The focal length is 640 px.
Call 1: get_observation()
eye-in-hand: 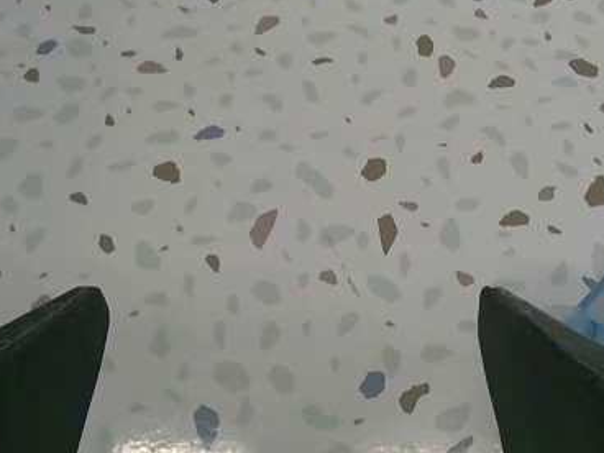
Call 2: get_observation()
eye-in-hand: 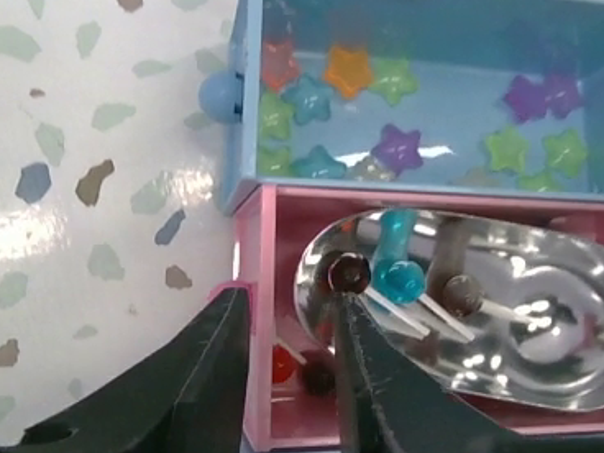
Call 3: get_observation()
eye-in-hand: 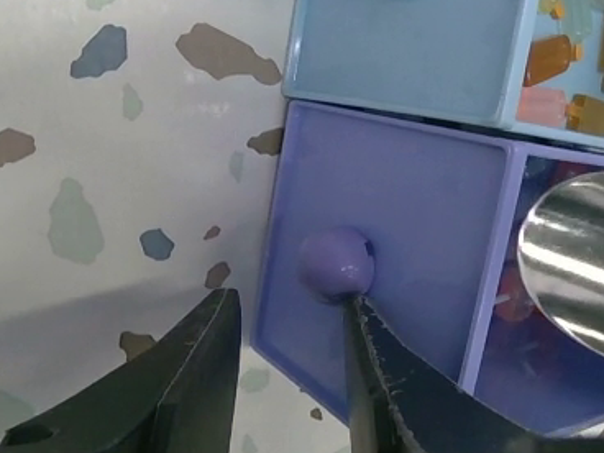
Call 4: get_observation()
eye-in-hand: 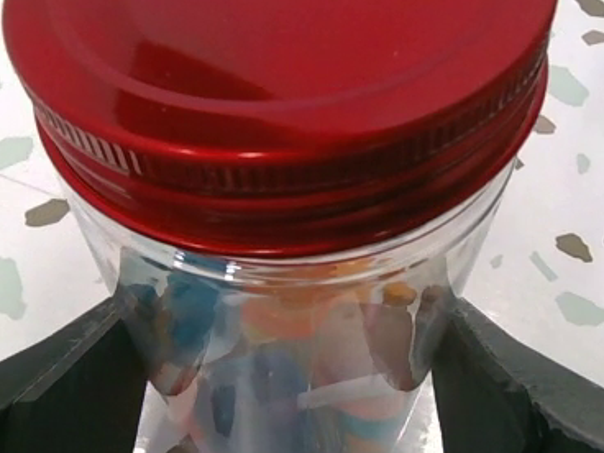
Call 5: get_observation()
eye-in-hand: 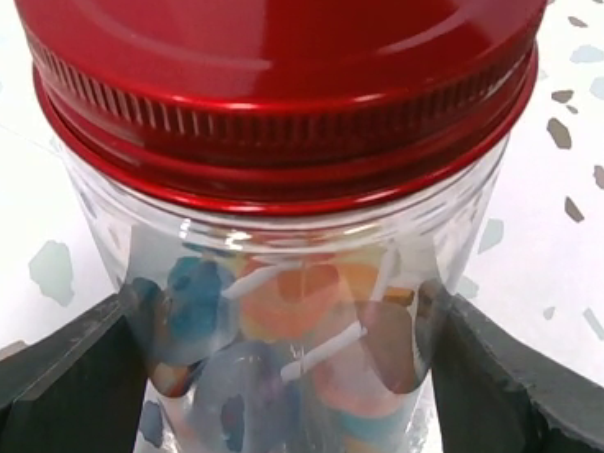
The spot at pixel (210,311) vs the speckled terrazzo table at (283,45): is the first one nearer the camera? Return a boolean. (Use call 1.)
True

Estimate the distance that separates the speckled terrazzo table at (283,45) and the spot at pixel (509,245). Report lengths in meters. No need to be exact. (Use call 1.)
Best guess: 0.21 m.

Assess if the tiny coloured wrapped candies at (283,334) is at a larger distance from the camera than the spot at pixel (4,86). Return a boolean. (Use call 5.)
False

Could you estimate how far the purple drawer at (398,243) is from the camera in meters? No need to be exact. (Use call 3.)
Around 0.14 m.

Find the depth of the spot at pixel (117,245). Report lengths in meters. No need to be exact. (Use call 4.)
It's roughly 0.07 m from the lens.

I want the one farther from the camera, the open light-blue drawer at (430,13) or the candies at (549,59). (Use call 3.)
The candies is further away.

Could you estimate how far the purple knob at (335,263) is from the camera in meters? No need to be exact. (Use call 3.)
I'd say 0.15 m.

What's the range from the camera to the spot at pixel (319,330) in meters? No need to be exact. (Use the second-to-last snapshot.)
Roughly 0.08 m.

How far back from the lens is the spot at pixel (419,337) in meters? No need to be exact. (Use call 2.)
Around 0.21 m.

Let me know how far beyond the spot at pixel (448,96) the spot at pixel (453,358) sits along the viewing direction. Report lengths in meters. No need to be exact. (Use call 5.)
My estimate is 0.06 m.

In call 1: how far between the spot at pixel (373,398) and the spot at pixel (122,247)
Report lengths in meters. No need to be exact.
Estimated: 0.17 m.

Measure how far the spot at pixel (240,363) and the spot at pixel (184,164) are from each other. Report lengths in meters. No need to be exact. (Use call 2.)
Looks like 0.17 m.

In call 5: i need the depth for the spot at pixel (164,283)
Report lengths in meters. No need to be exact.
0.08 m or so.

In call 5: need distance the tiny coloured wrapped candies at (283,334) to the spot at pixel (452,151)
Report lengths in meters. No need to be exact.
Best guess: 0.03 m.

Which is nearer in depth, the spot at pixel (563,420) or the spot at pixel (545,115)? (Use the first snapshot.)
Should be the spot at pixel (563,420).

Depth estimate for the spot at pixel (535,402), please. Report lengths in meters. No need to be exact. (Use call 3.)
The camera is 0.18 m from the spot at pixel (535,402).

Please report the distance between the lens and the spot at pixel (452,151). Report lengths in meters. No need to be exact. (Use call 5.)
About 0.07 m from the camera.

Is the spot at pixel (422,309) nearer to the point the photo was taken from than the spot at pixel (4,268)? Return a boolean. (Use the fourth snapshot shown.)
True

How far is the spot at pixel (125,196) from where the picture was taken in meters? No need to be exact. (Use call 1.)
Close to 0.40 m.

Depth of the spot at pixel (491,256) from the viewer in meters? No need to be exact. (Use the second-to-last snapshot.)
The spot at pixel (491,256) sits about 0.20 m away.

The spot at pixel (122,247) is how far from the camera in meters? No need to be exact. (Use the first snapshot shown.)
I'd estimate 0.38 m.

